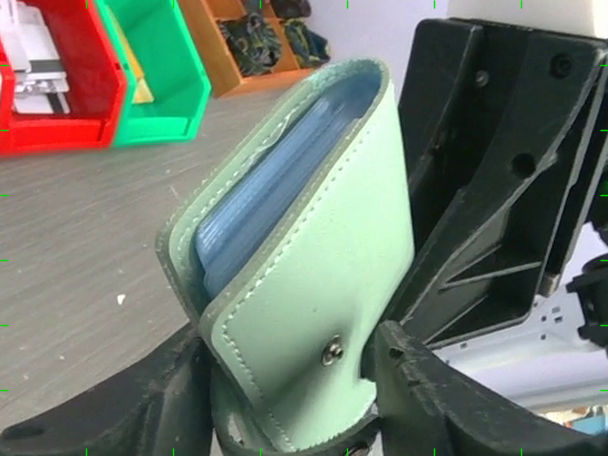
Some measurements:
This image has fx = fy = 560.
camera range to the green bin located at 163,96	25.0 inches.
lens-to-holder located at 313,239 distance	4.5 inches.
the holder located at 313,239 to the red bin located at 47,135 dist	16.6 inches.
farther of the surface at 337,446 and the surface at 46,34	The surface at 46,34.
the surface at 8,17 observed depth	19.6 inches.
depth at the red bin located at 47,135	18.5 inches.
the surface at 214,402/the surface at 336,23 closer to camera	The surface at 214,402.
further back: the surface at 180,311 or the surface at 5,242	The surface at 180,311.
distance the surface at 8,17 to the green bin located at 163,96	6.9 inches.
